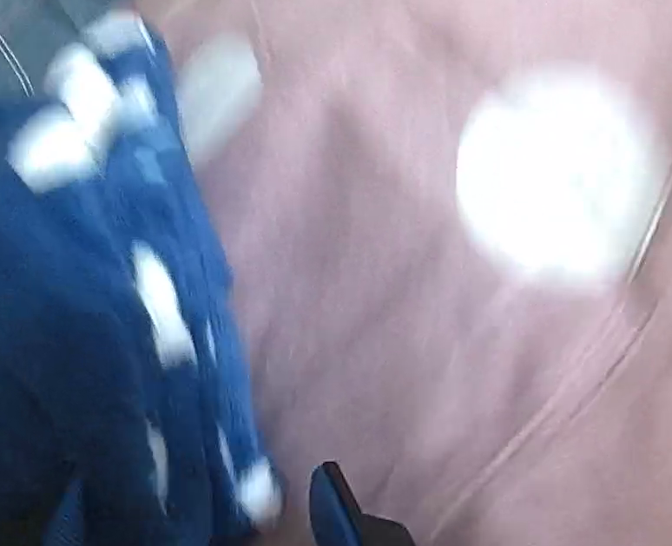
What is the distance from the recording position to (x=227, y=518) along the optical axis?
5.05 inches

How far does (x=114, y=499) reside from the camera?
11.1cm

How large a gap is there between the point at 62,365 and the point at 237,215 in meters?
0.10

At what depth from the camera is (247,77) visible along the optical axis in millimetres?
238

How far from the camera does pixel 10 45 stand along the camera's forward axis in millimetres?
850

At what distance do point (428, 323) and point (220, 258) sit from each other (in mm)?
82

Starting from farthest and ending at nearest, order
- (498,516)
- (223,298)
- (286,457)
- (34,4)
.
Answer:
(34,4)
(223,298)
(286,457)
(498,516)

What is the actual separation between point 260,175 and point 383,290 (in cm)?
7.8

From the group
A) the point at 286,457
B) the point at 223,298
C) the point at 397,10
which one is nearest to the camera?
the point at 286,457

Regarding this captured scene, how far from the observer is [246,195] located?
8.15 inches

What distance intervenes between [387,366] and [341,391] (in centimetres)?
1.5

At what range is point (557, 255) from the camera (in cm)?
13.7

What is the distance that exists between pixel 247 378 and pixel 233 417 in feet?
0.06

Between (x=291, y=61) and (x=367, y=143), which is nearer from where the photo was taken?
(x=367, y=143)

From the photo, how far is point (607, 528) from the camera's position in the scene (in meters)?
0.10

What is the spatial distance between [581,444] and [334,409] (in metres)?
0.07

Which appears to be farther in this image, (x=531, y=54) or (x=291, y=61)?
(x=291, y=61)

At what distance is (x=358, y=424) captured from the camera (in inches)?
5.57

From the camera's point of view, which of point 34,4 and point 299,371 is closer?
point 299,371

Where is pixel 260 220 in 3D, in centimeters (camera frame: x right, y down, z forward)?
(-2.8, -1.9, 19.8)

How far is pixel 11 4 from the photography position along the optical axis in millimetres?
828

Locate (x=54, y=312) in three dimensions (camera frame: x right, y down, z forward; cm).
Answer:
(-7.2, 0.9, 12.4)

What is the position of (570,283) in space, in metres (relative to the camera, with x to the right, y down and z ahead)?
(0.062, 0.001, 0.131)
